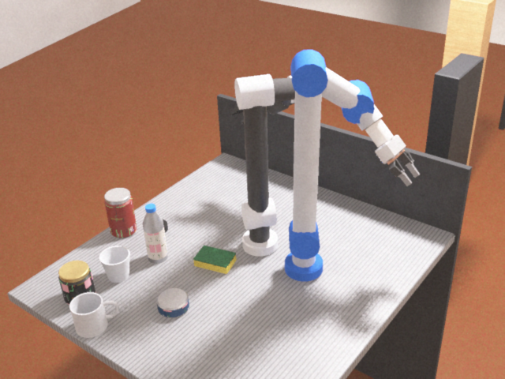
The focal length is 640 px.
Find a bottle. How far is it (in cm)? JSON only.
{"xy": [155, 235], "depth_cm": 181.4}
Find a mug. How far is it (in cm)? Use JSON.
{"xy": [92, 320], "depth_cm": 160.2}
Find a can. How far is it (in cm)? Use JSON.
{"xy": [173, 302], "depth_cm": 167.4}
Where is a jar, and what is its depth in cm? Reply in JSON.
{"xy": [120, 212], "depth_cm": 192.3}
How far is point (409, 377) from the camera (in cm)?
234.6
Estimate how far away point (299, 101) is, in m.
1.51
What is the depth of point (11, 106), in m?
4.72
